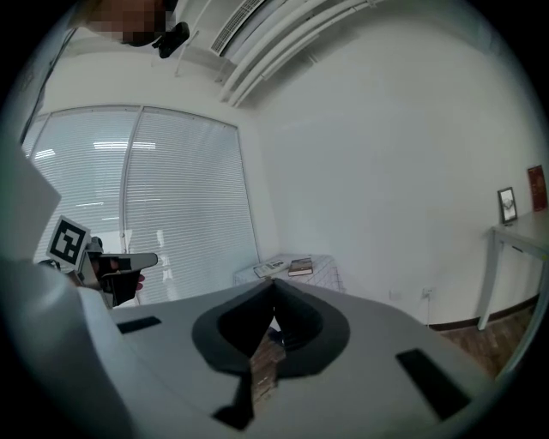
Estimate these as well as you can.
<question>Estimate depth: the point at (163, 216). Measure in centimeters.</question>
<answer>77.8 cm</answer>
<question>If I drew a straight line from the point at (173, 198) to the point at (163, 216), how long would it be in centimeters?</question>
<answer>15.9 cm</answer>
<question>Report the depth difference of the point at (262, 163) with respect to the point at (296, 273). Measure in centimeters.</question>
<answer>67.7 cm</answer>
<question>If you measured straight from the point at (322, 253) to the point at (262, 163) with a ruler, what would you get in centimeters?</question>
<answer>118.5 cm</answer>
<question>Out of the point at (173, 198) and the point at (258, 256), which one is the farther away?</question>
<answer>The point at (258, 256)</answer>
